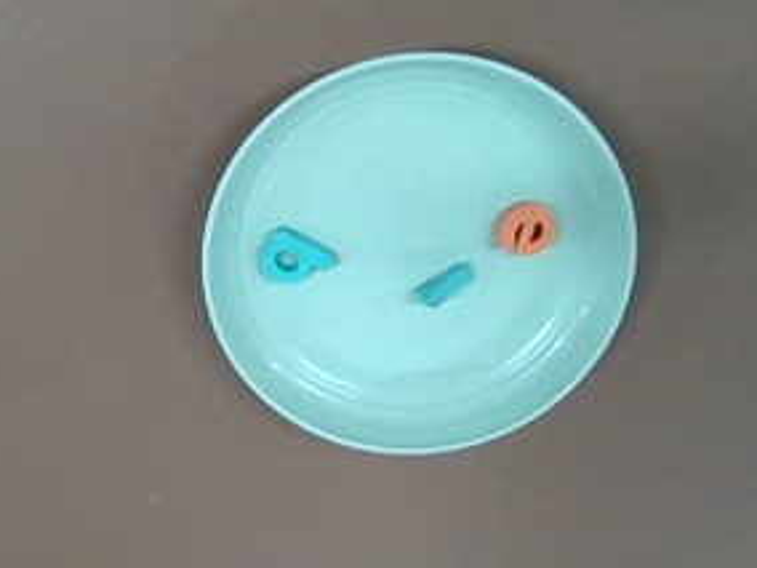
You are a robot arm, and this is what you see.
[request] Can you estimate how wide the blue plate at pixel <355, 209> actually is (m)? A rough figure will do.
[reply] 0.20 m
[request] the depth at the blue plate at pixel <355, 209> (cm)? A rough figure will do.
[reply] 49 cm
